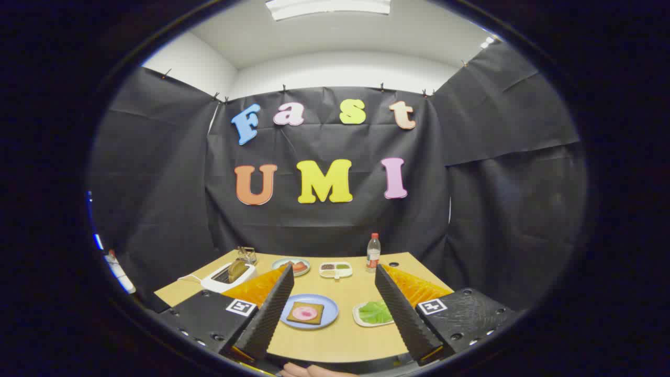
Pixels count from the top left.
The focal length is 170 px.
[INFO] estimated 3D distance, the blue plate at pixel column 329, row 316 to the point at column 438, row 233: 971 mm.
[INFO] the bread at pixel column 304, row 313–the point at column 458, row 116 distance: 1422 mm.
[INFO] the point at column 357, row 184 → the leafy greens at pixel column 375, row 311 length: 849 mm.
